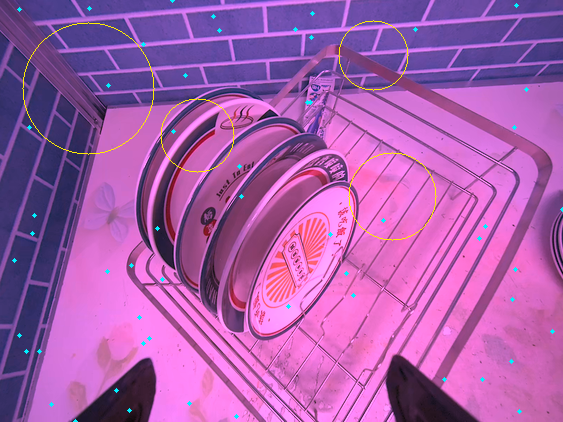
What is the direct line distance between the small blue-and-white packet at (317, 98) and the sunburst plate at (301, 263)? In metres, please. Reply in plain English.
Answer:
About 0.323 metres.
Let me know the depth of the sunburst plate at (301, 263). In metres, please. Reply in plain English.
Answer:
0.261 metres, roughly.
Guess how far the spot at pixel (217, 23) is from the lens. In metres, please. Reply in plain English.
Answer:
Roughly 0.391 metres from the viewpoint.
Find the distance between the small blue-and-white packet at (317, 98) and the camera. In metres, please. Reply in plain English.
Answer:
That's 0.464 metres.
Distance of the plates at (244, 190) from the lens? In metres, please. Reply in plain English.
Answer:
0.180 metres or so.
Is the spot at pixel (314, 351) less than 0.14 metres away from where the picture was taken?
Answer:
no
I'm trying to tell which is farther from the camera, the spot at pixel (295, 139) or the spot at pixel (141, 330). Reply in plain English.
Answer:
The spot at pixel (141, 330) sits farther back.
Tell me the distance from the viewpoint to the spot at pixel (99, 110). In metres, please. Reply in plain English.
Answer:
I'd say 0.500 metres.
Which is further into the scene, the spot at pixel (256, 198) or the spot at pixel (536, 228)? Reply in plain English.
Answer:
That's the spot at pixel (536, 228).
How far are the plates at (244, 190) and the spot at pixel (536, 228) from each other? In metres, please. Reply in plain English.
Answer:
It comes to 0.457 metres.
